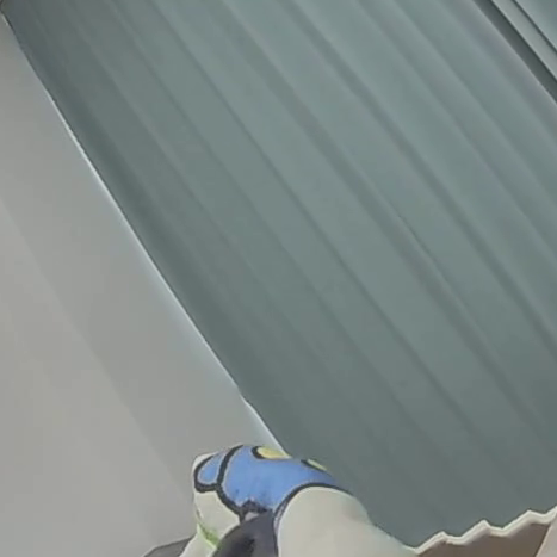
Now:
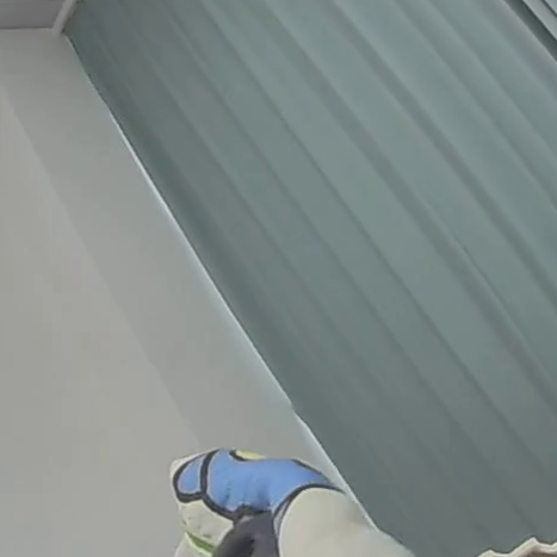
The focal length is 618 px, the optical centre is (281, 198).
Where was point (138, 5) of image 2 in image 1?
out of view
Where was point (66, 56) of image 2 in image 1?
[0, 34]
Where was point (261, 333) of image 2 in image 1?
[205, 316]
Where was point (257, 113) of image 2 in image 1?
[194, 90]
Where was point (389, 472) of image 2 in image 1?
[338, 456]
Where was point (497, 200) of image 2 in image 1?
[440, 177]
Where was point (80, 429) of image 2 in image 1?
[22, 420]
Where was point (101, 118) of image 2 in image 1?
[39, 99]
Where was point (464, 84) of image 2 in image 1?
[404, 56]
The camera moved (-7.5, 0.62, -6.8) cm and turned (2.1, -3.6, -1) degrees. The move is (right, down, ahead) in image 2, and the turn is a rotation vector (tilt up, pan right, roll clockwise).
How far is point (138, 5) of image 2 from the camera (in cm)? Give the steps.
Same point in image 1: out of view, so can't triangulate
Depth ≈ 250.0 cm
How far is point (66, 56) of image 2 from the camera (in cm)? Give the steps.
Same point in image 1: (0, 34)
Lens distortion: too large to triangulate
Depth ≈ 277.6 cm
